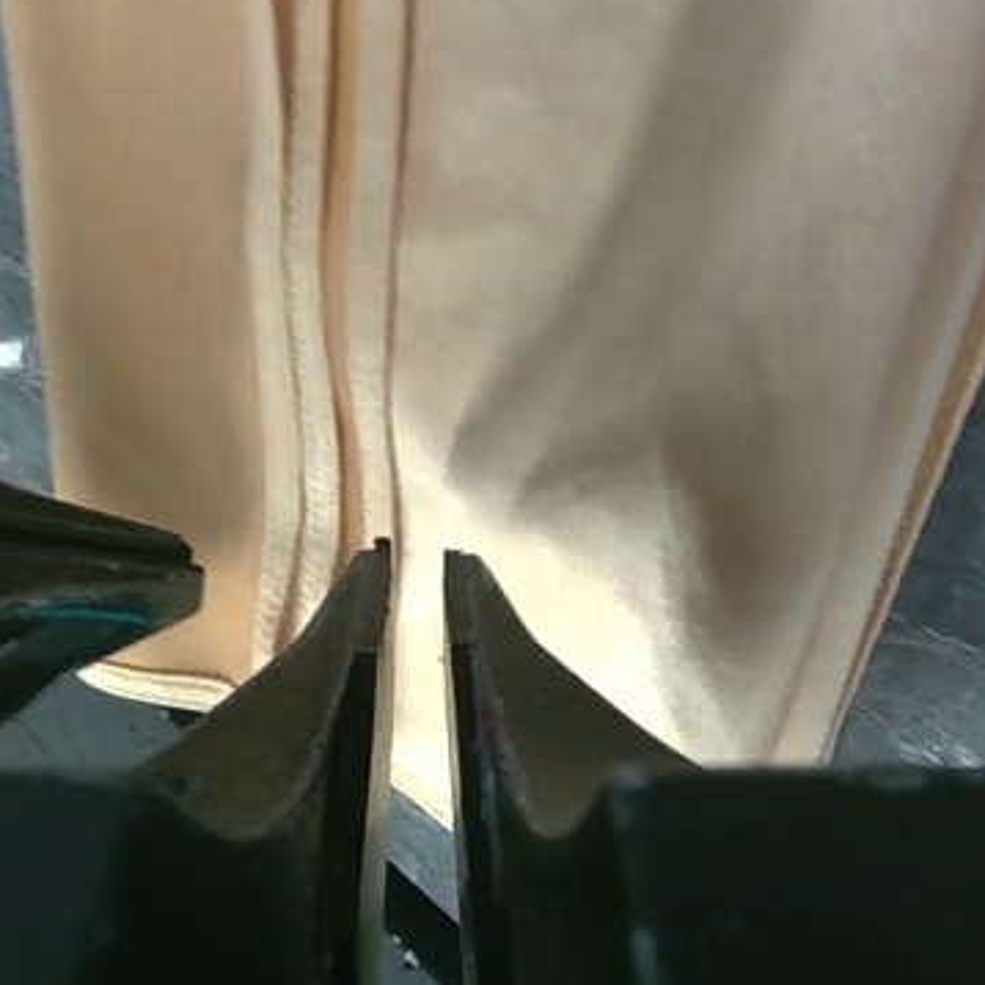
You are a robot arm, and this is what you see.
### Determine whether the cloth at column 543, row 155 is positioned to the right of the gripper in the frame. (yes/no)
Yes.

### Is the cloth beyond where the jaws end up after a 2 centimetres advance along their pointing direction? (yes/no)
Yes.

